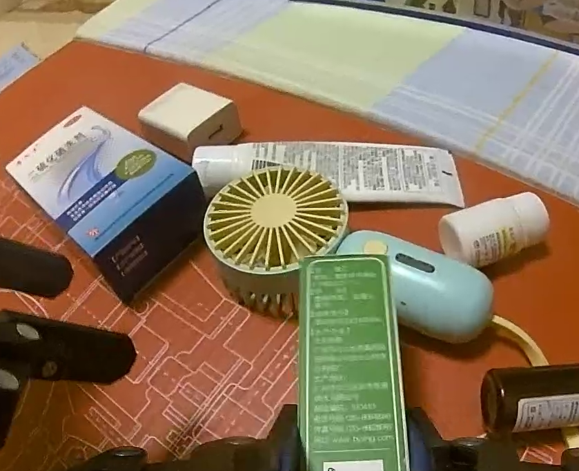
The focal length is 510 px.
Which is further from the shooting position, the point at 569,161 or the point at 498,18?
the point at 498,18

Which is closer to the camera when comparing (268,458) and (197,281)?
(268,458)

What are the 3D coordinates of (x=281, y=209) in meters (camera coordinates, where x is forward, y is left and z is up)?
(0.221, 0.003, 0.011)

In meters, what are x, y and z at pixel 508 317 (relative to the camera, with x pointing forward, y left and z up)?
(0.207, -0.094, -0.034)

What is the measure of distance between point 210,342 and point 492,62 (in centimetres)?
26.2

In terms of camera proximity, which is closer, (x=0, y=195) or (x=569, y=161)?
(x=569, y=161)

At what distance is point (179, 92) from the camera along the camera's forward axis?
315mm

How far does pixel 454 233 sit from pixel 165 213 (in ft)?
0.427

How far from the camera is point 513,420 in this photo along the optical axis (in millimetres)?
156

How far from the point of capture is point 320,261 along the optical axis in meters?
0.158

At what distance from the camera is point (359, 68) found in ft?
1.114

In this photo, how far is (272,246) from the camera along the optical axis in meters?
0.211

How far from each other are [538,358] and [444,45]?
0.809 ft

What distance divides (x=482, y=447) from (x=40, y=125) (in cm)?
39.1

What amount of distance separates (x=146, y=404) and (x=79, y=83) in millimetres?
303

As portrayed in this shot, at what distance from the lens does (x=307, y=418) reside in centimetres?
12.4

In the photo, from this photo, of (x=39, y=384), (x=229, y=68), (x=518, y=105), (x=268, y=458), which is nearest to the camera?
(x=268, y=458)

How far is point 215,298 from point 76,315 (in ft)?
0.244

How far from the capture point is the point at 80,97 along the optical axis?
38.5cm

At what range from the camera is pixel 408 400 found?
19.1 centimetres

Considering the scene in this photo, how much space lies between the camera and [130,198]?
0.763 ft

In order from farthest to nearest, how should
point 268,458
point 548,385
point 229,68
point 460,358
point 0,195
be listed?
point 229,68 → point 0,195 → point 460,358 → point 548,385 → point 268,458

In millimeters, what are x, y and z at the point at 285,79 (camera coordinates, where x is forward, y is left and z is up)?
(343, 4, 107)
